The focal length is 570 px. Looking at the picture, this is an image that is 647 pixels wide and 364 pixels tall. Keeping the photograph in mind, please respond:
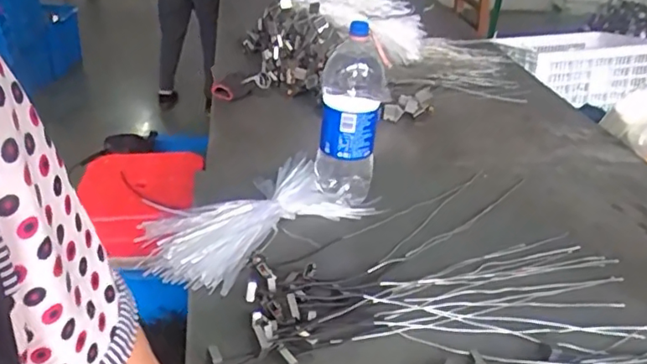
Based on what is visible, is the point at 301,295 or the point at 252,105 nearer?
the point at 301,295

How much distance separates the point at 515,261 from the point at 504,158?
0.496m

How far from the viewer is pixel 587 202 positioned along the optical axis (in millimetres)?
1121

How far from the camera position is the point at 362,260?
0.946m

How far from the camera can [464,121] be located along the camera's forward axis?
1.544 meters

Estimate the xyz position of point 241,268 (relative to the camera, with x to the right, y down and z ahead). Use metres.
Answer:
(-0.123, 0.130, 0.852)

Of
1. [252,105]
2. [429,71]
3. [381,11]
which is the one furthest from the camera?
[381,11]

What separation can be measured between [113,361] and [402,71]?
4.868 ft

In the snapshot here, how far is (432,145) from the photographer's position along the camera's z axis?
4.511 ft

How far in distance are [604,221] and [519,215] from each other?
0.517 ft

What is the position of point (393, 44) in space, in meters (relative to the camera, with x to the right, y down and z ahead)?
(0.212, -0.418, 1.719)

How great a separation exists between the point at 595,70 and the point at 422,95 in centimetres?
96.6

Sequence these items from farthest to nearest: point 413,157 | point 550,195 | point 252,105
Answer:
point 252,105, point 413,157, point 550,195

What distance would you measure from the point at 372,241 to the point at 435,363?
11.68 inches

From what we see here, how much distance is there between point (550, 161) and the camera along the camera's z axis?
1.236 meters

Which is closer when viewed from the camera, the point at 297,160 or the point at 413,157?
the point at 297,160

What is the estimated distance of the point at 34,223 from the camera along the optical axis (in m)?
0.247

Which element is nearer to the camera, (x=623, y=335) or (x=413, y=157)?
(x=623, y=335)

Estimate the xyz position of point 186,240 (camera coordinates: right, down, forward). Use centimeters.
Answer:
(-21.0, 8.9, 86.7)

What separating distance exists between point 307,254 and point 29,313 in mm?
686

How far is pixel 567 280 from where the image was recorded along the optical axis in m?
0.899

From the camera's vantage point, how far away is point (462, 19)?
8.794 feet

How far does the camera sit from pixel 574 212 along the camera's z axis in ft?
3.613
